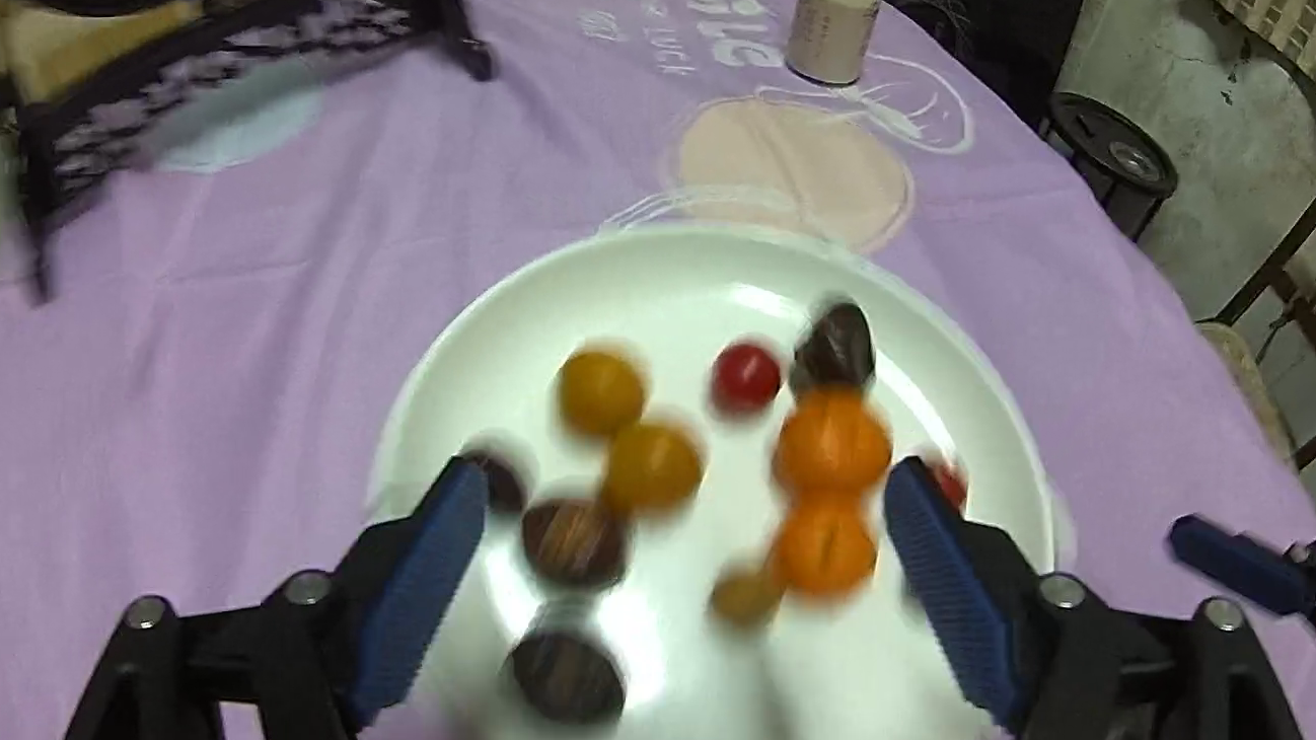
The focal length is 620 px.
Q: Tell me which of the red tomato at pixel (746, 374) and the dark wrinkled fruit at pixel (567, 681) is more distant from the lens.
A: the red tomato
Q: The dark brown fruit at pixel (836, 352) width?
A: 3.1 centimetres
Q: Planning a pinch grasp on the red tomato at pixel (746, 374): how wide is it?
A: 2.8 centimetres
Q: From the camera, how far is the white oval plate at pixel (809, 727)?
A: 17.6 centimetres
